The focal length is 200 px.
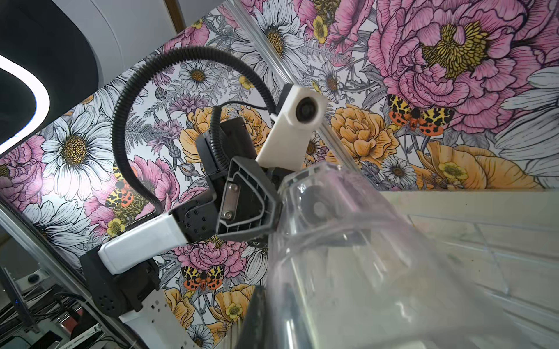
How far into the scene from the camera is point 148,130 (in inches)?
28.24

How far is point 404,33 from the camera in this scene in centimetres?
40.6

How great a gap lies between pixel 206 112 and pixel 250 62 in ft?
0.870

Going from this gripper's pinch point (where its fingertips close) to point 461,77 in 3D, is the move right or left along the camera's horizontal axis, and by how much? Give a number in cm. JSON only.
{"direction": "right", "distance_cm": 36.3}

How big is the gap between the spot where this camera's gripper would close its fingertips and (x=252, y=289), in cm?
75.9

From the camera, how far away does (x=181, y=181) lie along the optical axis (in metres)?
0.735

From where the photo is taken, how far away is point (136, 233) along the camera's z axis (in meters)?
0.318

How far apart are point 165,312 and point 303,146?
0.424 metres

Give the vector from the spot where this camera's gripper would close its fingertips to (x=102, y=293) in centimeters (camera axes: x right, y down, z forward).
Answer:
(-29.8, 12.5, 24.5)

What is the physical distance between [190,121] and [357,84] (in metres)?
0.593

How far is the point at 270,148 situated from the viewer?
195 mm

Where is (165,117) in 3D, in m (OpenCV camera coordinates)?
(-0.404, -0.235, 0.730)

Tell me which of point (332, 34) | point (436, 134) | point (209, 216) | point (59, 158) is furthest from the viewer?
point (59, 158)

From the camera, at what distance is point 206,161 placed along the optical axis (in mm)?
265

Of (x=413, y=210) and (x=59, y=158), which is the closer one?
(x=413, y=210)

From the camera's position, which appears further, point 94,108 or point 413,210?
point 94,108

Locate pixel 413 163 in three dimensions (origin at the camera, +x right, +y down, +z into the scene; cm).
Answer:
(42.8, -6.3, 60.0)

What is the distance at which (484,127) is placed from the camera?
39.9 centimetres

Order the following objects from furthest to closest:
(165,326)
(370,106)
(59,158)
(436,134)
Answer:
(59,158) > (370,106) > (436,134) > (165,326)

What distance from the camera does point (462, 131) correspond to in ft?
1.427

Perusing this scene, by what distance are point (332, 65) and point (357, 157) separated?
353 mm

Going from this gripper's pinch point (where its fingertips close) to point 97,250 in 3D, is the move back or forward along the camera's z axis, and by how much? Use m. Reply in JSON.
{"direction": "forward", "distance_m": 0.250}

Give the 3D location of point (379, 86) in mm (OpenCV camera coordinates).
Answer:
(285, -247, 526)

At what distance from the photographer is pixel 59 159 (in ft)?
2.170

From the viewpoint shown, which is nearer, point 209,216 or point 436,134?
point 209,216

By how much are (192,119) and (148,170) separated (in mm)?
240

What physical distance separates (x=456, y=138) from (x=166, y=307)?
73.0cm
